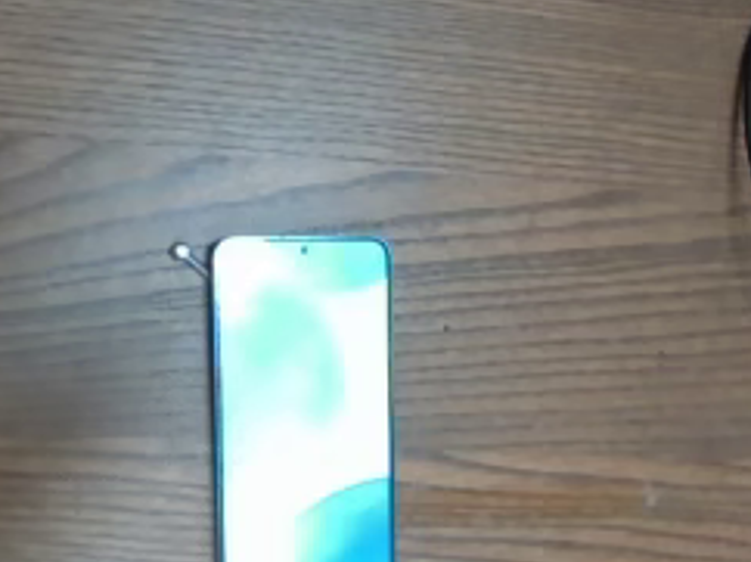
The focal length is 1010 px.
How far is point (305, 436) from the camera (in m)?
0.416
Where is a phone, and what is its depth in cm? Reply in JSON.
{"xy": [296, 284], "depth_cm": 41.2}
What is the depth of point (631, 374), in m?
0.455
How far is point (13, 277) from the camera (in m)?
0.400
